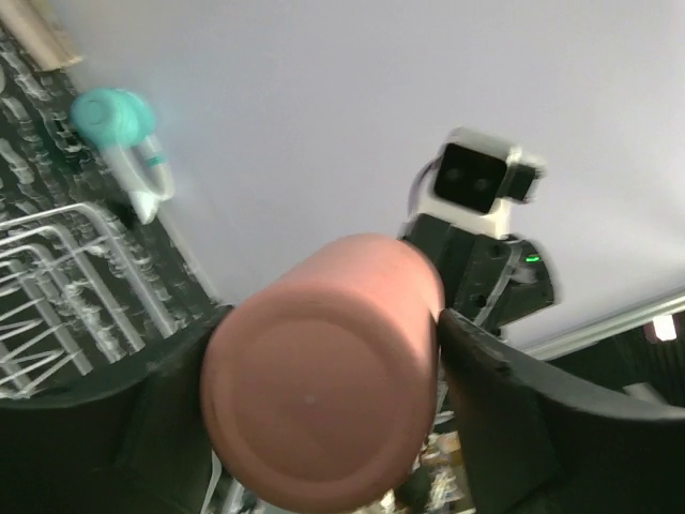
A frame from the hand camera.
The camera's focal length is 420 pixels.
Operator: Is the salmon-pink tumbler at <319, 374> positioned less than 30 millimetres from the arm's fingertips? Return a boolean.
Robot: False
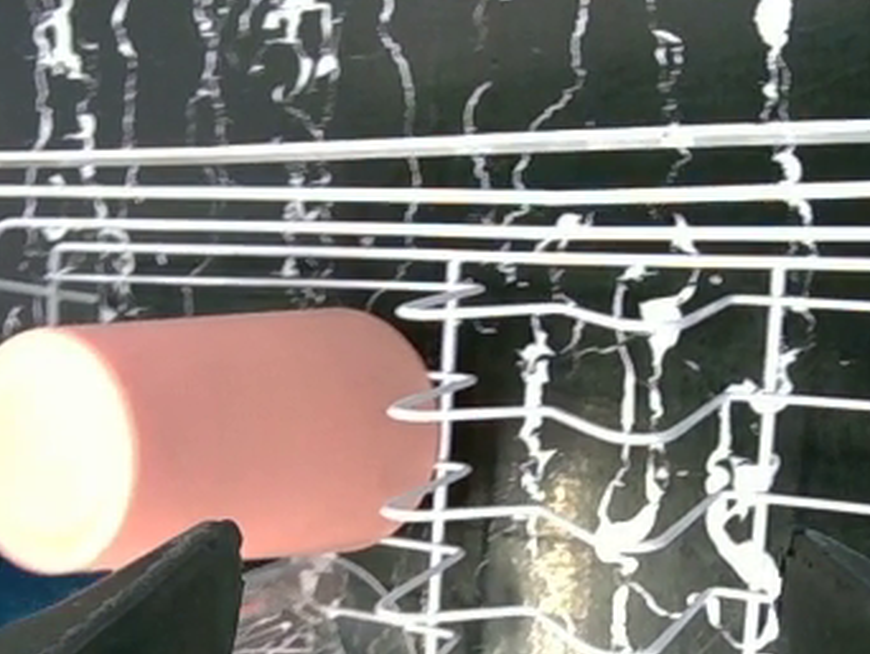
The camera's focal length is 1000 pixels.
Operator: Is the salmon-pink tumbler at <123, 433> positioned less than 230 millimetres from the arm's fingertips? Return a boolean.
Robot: True
